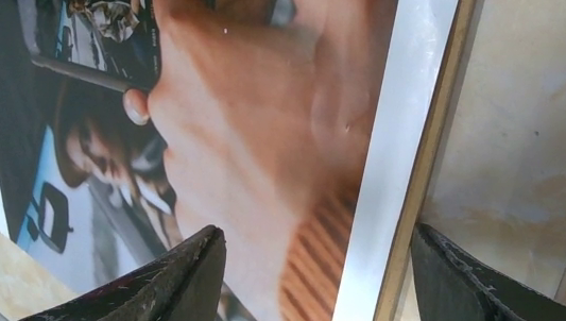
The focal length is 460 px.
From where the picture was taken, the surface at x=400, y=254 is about 15.0 cm away.
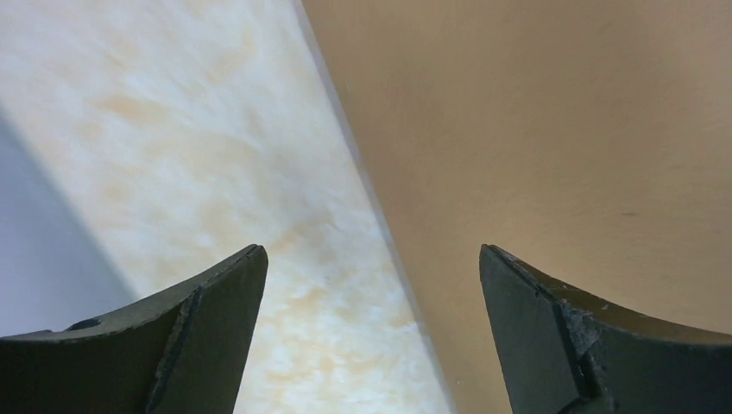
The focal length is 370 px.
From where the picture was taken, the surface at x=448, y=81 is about 27.2 cm away.
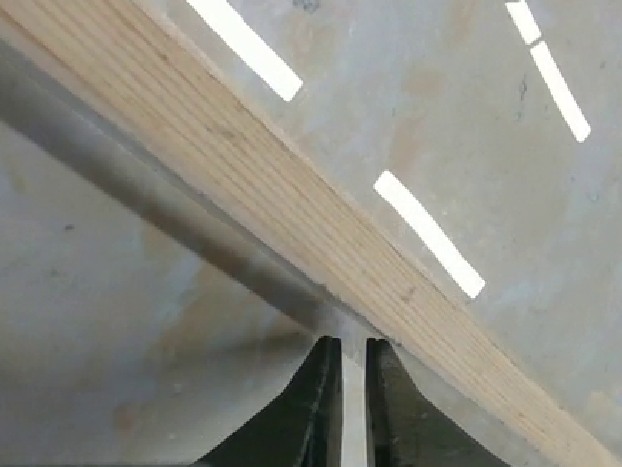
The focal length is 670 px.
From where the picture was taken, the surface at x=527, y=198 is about 18.2 cm away.
